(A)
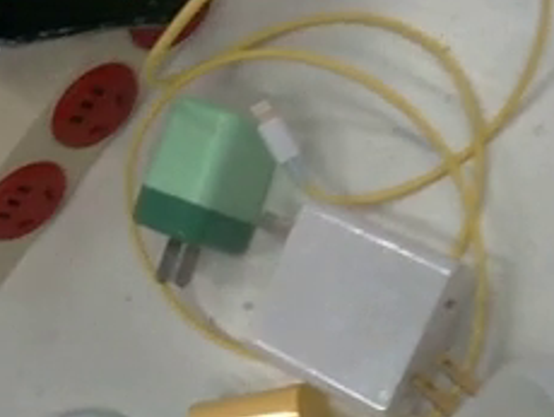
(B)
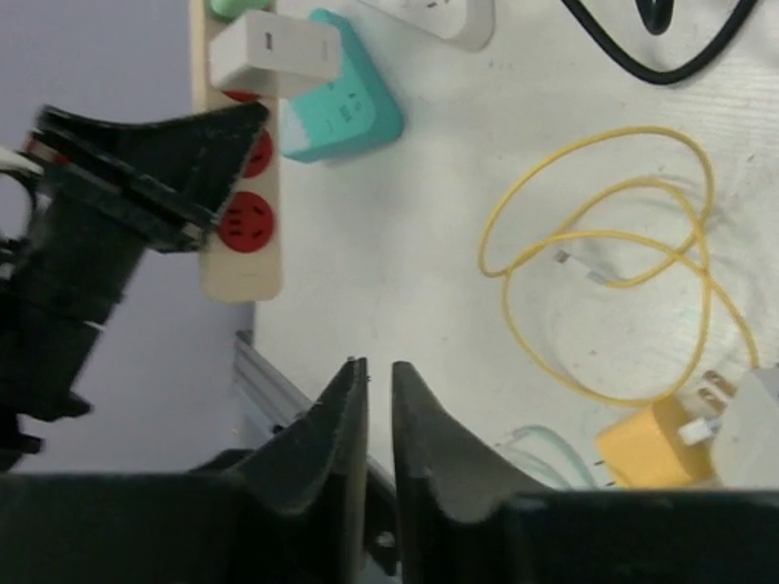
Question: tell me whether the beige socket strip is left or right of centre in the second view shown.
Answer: left

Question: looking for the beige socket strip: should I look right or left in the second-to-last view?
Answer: left

